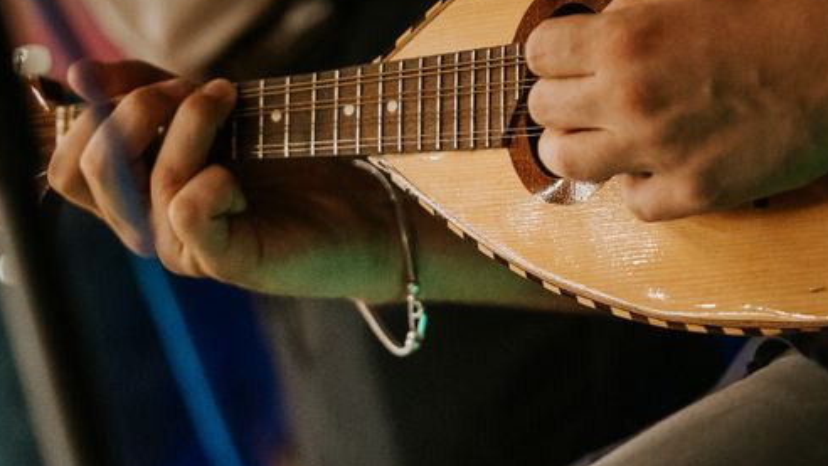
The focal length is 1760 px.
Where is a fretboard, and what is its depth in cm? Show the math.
Location: (374, 108)
Edges: (58, 135), (525, 91)
Span in the image = √((525 - 58)² + (135 - 91)²) = 469 px
Real span ≈ 20.2 cm
Distance = focal length × real span / span in the image = 1760 × 20.2 / 469 = 75.8 cm
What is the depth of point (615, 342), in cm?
96.6
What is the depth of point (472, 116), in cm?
72.5
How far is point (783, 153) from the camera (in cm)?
62.1
